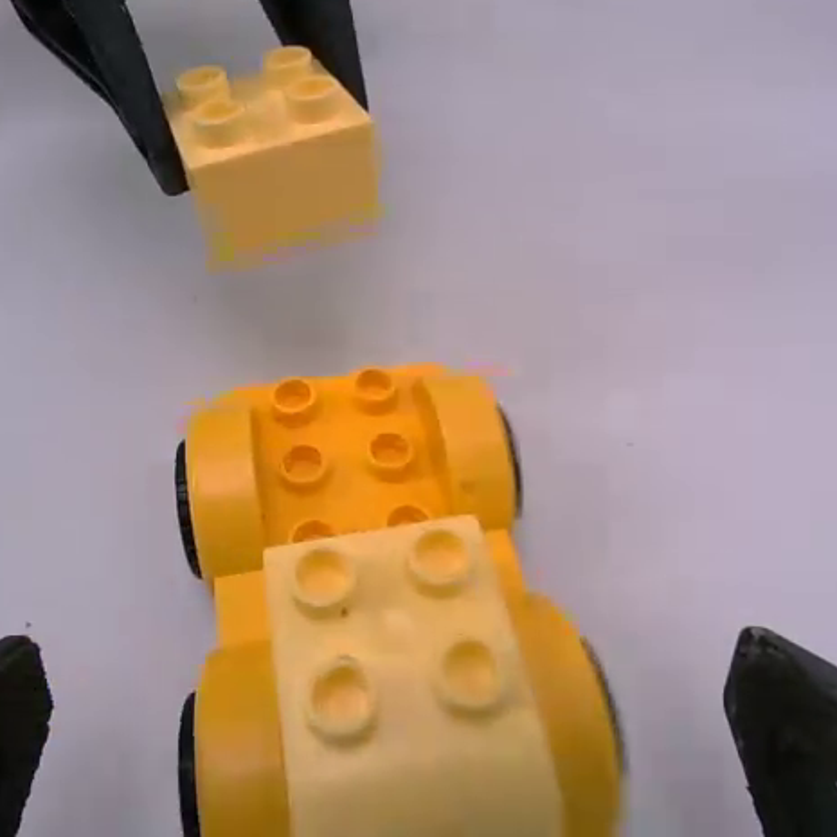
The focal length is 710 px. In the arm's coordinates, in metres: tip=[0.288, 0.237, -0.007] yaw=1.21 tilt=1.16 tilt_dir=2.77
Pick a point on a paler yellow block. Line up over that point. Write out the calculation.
Paler yellow block: at (276, 144)
Going straight down, the gripper lands at: (385, 672)
Offset right in the picture ≈ -0.017 m
Offset up in the picture ≈ 0.071 m
Picture right, in the arm's axes = (cos(yaw), sin(yaw)) = (cos(1.21), sin(1.21)) = (0.353, 0.936)
Picture up, in the arm's axes = (-sin(yaw), cos(yaw)) = (-0.936, 0.353)
Move = offset right × picture right + offset up × picture up = -0.017 × (0.353, 0.936) + 0.071 × (-0.936, 0.353) = (-0.072, 0.009) m
Goal = tip + move = (0.288, 0.237) + (-0.072, 0.009) = (0.216, 0.246) m
Length of the move = √((-0.072)² + 0.009²) = 0.073 m
Lined up already (within 0.02 m)? 0.073 ≥ 0.02, so no
